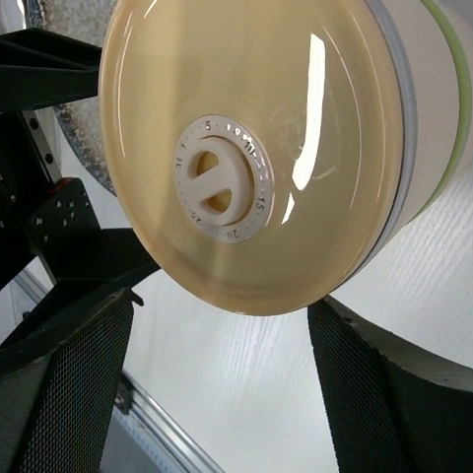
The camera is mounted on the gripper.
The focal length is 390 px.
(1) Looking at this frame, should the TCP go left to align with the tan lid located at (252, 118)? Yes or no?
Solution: No.
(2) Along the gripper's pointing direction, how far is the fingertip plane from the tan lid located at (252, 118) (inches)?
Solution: 0.5 in.
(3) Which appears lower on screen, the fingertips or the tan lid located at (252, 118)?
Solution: The fingertips.
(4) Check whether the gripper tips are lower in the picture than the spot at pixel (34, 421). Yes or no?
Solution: No.
